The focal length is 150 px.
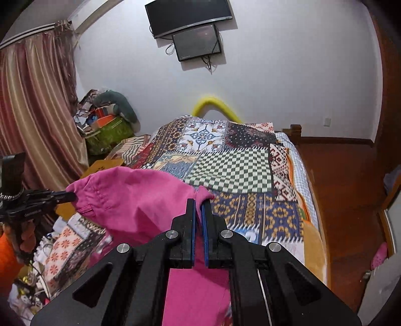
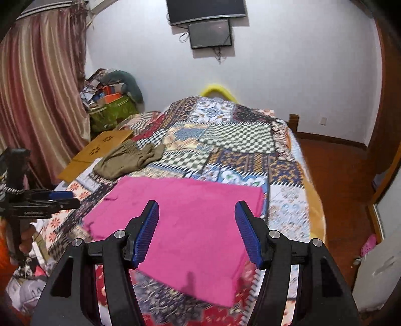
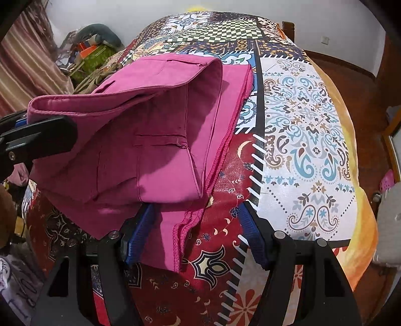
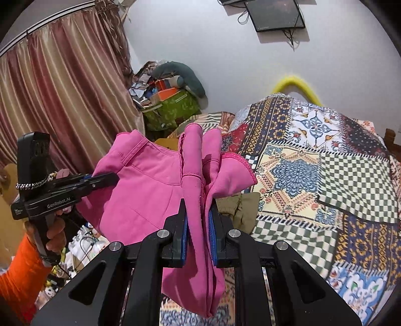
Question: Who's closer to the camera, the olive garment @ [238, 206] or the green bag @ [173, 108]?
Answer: the olive garment

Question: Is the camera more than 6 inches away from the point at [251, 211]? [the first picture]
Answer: yep

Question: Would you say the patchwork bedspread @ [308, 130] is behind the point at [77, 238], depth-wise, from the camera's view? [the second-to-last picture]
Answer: yep

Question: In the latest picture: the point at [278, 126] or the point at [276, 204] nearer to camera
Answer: the point at [276, 204]

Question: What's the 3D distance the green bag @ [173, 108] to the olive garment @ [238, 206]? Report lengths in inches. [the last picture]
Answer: ~50.4 inches

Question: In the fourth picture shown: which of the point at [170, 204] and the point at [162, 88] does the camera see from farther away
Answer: the point at [162, 88]

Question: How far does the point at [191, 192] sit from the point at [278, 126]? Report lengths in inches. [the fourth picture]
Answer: ~18.5 inches

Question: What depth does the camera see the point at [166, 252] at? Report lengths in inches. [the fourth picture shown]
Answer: ~2.7 inches

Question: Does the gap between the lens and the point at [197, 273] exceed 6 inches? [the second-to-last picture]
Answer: nope

